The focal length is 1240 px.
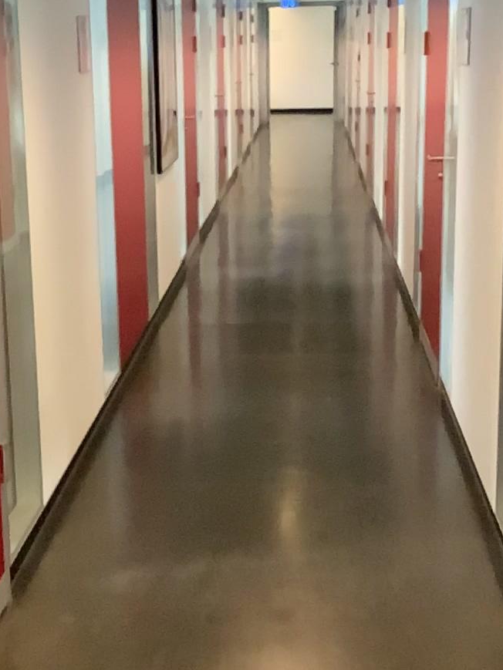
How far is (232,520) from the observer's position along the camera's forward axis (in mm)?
4256

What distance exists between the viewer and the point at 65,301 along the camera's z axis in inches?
180

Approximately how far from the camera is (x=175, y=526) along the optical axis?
13.8 feet

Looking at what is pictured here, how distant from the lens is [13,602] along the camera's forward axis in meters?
3.63

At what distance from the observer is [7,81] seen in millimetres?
3613
